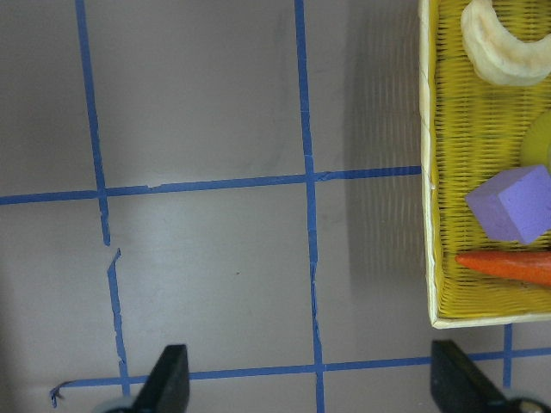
distance camera the surface at [521, 382]
About 50.6 cm.

How far does the camera sit from the surface at [528, 109]?
About 45.3 cm.

Say the depth of the surface at [338, 228].
About 47.6 cm.

Could you work out the distance between the surface at [362, 47] and the surface at [338, 228]?
About 20.7 cm.

The surface at [478, 52] and the surface at [528, 109]: distance?
About 10.4 cm.

